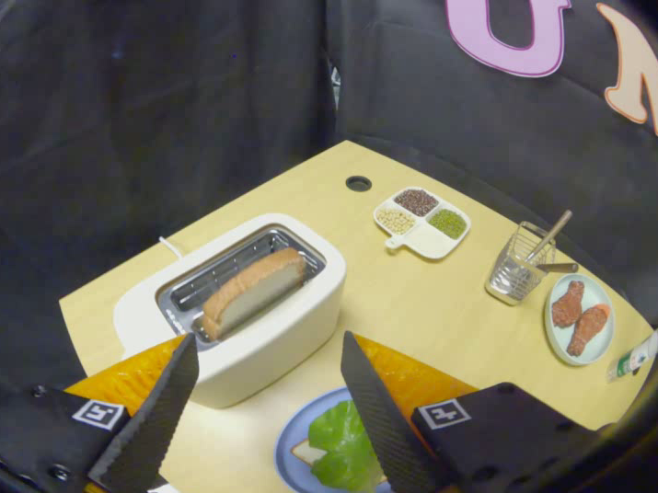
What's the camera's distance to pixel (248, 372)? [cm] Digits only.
24.1
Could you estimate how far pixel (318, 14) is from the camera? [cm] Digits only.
55.4
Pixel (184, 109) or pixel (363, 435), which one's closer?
pixel (363, 435)
